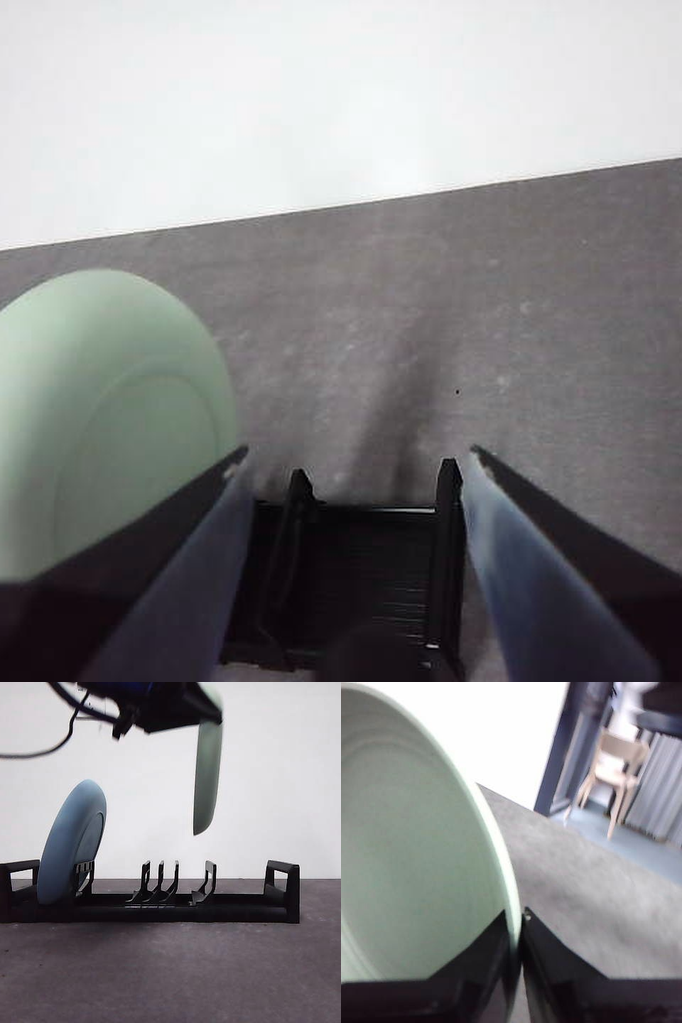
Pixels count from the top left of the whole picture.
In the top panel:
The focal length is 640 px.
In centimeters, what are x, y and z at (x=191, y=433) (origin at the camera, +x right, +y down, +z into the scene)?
(-7.8, 4.8, 33.8)

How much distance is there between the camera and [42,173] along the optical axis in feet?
2.743

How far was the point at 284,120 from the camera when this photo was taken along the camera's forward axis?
2.344 ft

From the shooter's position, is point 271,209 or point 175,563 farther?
point 271,209

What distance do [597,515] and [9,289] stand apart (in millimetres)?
781

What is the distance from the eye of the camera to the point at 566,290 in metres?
0.579

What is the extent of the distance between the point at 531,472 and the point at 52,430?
33.8 cm

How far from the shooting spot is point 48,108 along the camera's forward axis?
76.2 cm

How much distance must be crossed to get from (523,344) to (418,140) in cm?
27.7

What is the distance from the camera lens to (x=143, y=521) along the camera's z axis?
96 mm

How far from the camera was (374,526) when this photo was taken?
0.476 meters

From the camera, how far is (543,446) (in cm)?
48.5

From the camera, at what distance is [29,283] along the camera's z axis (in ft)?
2.862

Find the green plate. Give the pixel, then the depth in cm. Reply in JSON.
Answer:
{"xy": [67, 428], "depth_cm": 27.5}

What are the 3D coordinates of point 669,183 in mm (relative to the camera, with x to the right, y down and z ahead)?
(326, -156, 628)

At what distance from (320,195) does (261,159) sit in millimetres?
80

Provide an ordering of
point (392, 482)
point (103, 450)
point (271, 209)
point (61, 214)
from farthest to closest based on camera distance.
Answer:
point (61, 214) → point (271, 209) → point (392, 482) → point (103, 450)

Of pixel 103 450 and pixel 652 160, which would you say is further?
pixel 652 160
